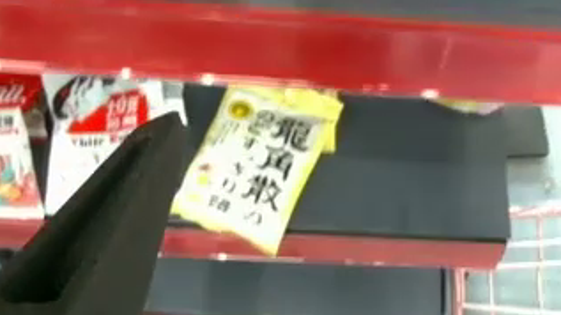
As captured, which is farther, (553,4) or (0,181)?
(0,181)

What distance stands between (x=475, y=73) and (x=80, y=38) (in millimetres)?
180

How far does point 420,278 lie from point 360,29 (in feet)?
2.717

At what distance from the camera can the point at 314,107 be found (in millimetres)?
671

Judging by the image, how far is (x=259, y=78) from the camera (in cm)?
27.8

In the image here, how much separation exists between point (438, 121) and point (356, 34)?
454 mm

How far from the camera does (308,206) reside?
650mm

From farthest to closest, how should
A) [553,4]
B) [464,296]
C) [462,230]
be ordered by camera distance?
[464,296]
[462,230]
[553,4]

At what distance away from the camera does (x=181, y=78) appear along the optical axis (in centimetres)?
28.3

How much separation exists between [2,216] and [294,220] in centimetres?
31.1

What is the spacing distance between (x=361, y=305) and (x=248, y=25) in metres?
0.822

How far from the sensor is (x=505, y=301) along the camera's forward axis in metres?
1.060

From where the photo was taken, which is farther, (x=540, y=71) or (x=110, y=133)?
(x=110, y=133)

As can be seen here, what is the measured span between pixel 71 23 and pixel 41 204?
44.4 cm

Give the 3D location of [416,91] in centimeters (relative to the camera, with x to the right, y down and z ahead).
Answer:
(6.6, -3.2, 27.4)

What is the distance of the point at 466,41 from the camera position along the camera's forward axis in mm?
252

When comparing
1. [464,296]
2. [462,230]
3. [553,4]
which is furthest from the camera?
[464,296]

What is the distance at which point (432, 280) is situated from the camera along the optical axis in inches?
39.47

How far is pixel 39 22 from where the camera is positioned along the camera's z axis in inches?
10.56

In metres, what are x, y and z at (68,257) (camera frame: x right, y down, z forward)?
(-0.030, 0.015, 0.089)

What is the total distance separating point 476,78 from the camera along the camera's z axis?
0.266m

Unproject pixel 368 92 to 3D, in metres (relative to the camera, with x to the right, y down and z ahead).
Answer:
(0.043, -0.031, 0.278)

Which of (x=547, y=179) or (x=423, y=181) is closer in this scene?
(x=423, y=181)
